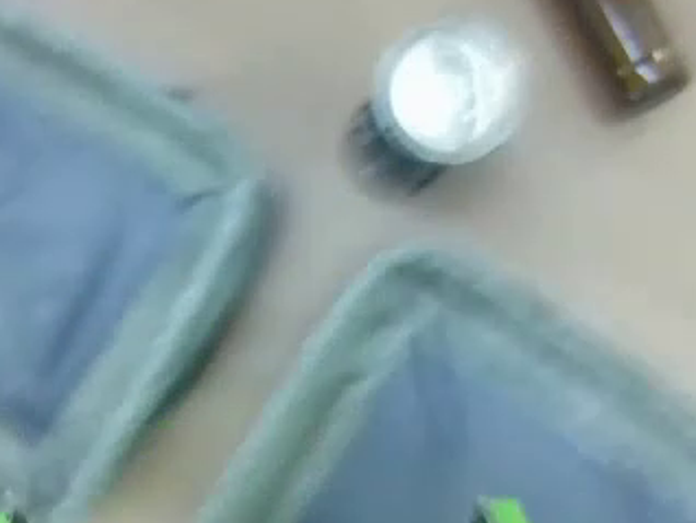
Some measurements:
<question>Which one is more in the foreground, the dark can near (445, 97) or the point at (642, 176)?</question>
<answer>The dark can near (445, 97).</answer>
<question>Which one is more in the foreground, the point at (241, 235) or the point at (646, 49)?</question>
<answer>The point at (241, 235).</answer>
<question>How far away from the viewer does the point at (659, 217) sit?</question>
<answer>Approximately 16 inches.</answer>
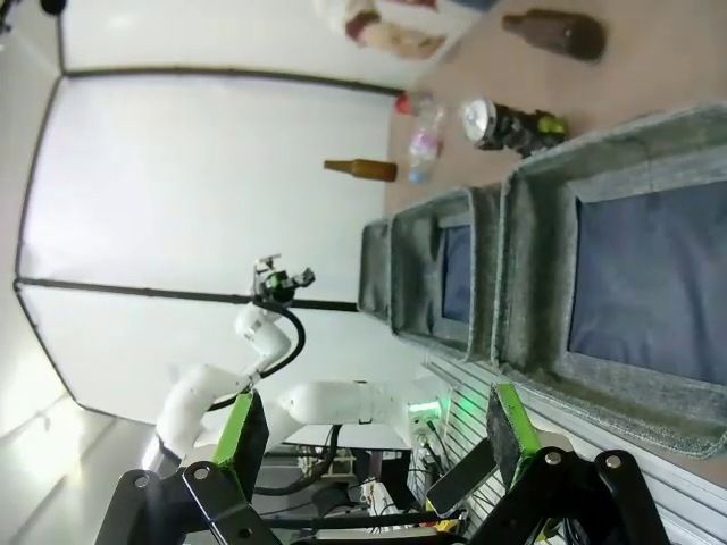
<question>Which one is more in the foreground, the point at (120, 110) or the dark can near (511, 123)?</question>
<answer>The dark can near (511, 123).</answer>
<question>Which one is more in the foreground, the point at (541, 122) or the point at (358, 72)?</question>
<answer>The point at (541, 122).</answer>
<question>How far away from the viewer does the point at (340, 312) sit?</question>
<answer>Approximately 58 inches.</answer>
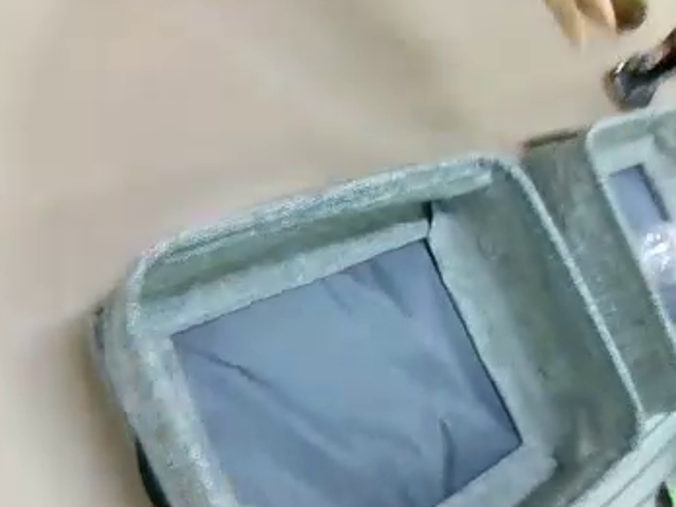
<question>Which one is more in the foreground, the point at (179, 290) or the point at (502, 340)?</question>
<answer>The point at (179, 290).</answer>
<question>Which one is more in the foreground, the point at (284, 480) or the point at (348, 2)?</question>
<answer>The point at (284, 480).</answer>
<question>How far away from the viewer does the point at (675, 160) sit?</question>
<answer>Approximately 27 inches.</answer>
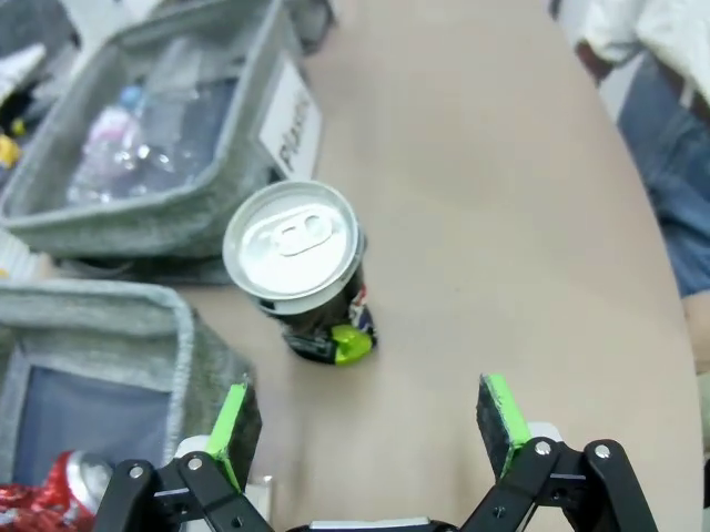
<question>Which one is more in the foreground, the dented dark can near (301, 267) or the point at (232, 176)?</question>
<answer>The dented dark can near (301, 267).</answer>
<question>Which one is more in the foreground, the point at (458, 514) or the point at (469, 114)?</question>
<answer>The point at (458, 514).</answer>
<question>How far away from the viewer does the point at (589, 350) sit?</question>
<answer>Approximately 10 inches.</answer>
